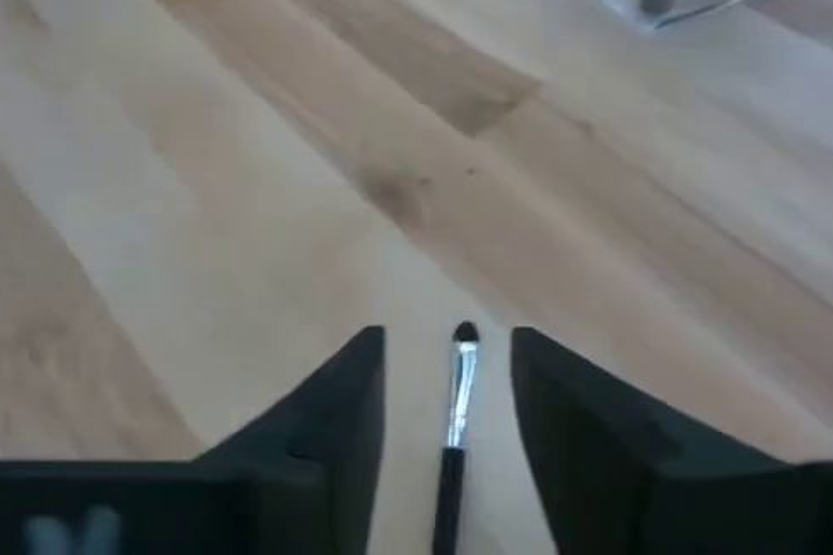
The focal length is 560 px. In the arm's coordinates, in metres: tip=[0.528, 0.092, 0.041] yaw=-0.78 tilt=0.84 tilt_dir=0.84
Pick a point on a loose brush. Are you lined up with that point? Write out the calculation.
Loose brush: at (456, 405)
Going straight down, the gripper lands at: (444, 403)
Offset right in the picture ~ 0.004 m
Offset up in the picture ~ -0.001 m
Picture right, in the arm's axes = (cos(yaw), sin(yaw)) = (cos(-0.78), sin(-0.78)) = (0.711, -0.703)
Picture up, in the arm's axes = (-sin(yaw), cos(yaw)) = (0.703, 0.711)
Move = offset right * picture right + offset up * picture up = 0.004 * (0.711, -0.703) + (-0.001) * (0.703, 0.711) = (0.002, -0.004) m
New position = tip + move = (0.528, 0.092) + (0.002, -0.004) = (0.530, 0.088) m
Distance to move = sqrt(0.002**2 + (-0.004)**2) = 0.004 m
Lined up (within 0.02 m)? 0.004 < 0.02, so yes
